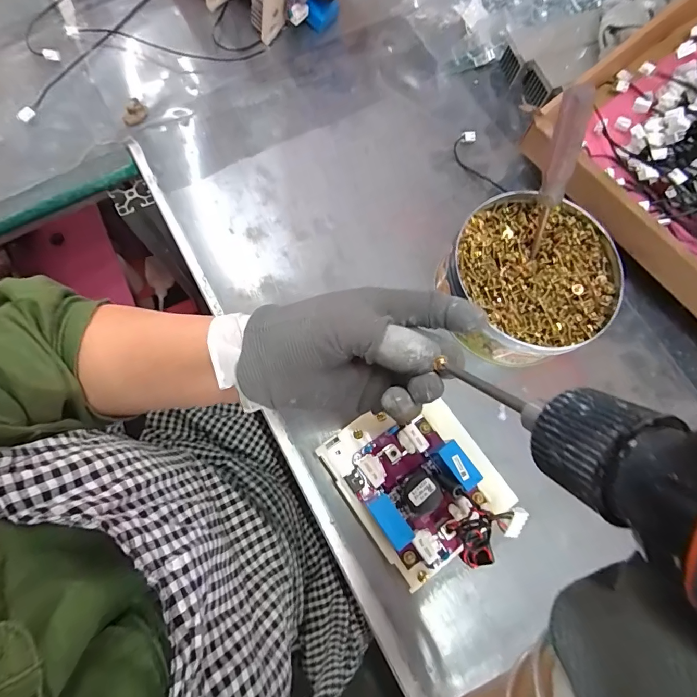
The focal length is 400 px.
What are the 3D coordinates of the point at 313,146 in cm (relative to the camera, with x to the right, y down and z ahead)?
(-3.7, -21.7, 43.2)

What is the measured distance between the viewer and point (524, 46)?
1.500ft

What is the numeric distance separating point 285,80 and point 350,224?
0.19 m

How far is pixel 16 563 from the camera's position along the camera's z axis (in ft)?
0.56

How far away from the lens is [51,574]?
0.18 metres

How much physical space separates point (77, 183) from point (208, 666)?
0.43 m

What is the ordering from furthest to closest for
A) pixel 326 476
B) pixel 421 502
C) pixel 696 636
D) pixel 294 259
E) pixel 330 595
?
pixel 330 595, pixel 294 259, pixel 326 476, pixel 421 502, pixel 696 636

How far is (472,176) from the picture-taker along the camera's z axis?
0.44 m

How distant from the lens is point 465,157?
0.44 metres

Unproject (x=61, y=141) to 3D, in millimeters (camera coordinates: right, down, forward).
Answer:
(-294, -212, 411)

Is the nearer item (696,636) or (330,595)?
(696,636)

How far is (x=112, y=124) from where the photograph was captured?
41.8cm

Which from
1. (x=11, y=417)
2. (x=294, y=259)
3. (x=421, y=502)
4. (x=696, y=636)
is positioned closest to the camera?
(x=696, y=636)

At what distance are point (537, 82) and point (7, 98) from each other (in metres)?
0.57

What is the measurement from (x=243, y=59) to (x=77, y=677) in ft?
1.76

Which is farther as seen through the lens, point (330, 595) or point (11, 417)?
point (330, 595)

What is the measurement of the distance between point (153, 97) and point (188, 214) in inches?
6.13

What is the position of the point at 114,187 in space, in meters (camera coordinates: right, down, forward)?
(-0.246, -0.170, 0.422)

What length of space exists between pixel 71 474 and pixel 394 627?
0.27m

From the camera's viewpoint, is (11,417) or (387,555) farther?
(387,555)

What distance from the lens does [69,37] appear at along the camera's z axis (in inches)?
17.06

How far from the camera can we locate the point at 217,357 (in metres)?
0.25

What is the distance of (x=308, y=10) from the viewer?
1.463 feet
